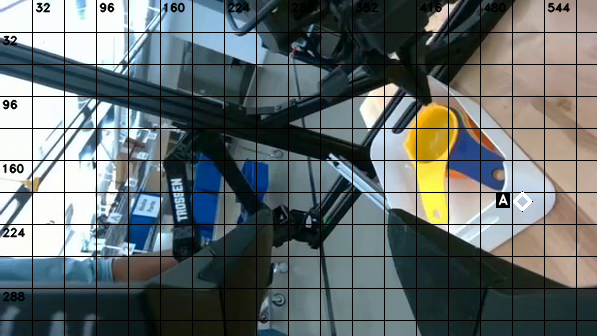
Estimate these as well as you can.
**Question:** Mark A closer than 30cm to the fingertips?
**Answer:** yes

